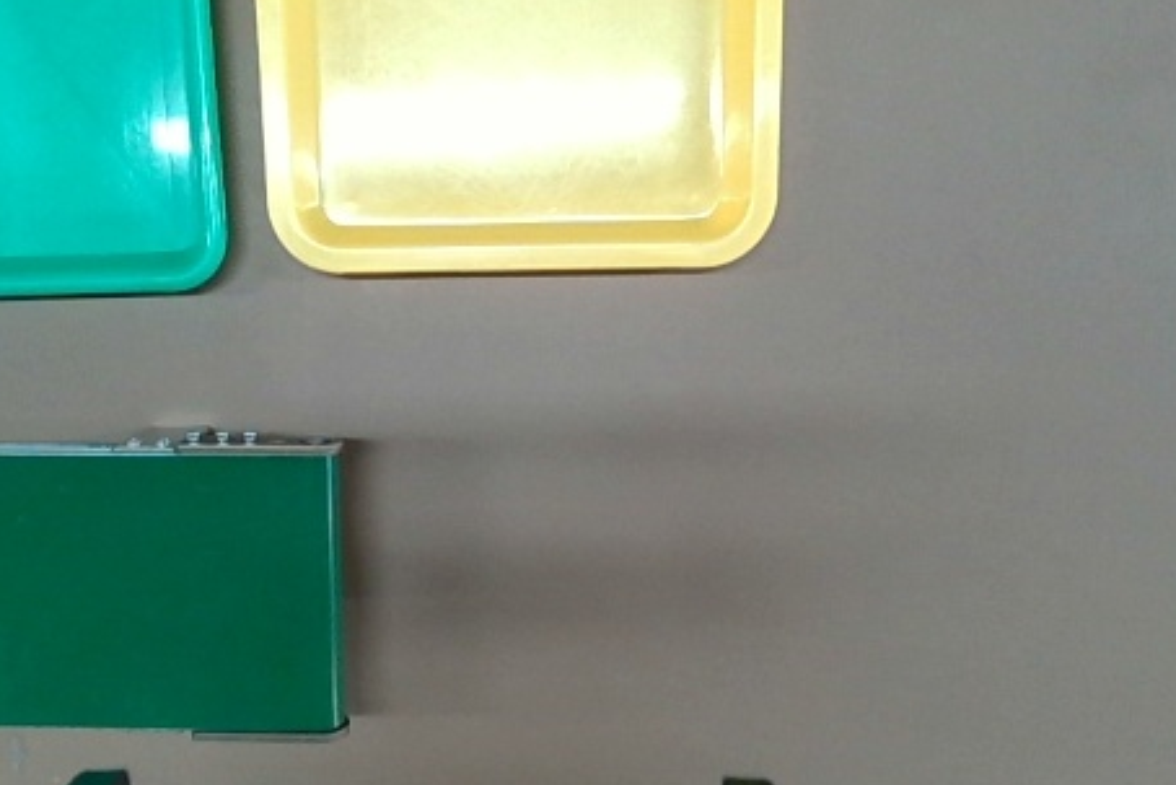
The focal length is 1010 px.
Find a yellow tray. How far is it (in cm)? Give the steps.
Pixel: (521, 6)
Endpoints: (260, 42), (778, 42)
Span in pixels = 778 - 260 = 518 px
Physical span ≈ 26.2 cm
Distance from the camera = focal length · physical span / span in pixels = 1010 · 26.2 / 518 = 51.1 cm
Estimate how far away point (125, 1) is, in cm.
52.8
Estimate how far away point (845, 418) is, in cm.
55.8
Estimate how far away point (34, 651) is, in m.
0.523
